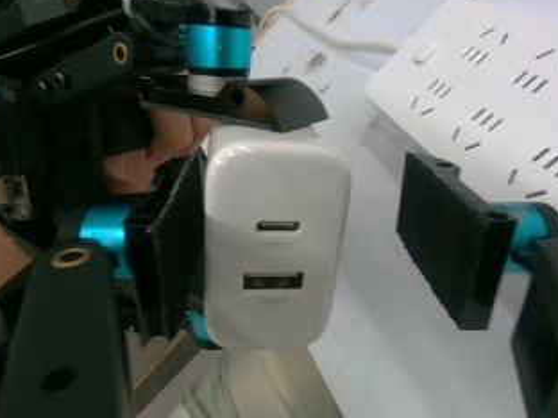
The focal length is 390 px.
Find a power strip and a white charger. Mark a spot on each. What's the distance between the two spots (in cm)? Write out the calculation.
Power strip: at (515, 91), depth ≈ 19.1 cm
White charger: at (278, 174), depth ≈ 7.2 cm
Gap across the image ≈ 13.0 cm
Depth gap = 19.1 - 7.2 = 11.9 cm
Straight-line distance = sqrt(gap across the image^2 + depth gap^2) = sqrt(13.0^2 + 11.9^2) = 17.6 cm
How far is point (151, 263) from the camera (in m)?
0.07
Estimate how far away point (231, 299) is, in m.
0.08
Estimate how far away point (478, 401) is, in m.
0.17
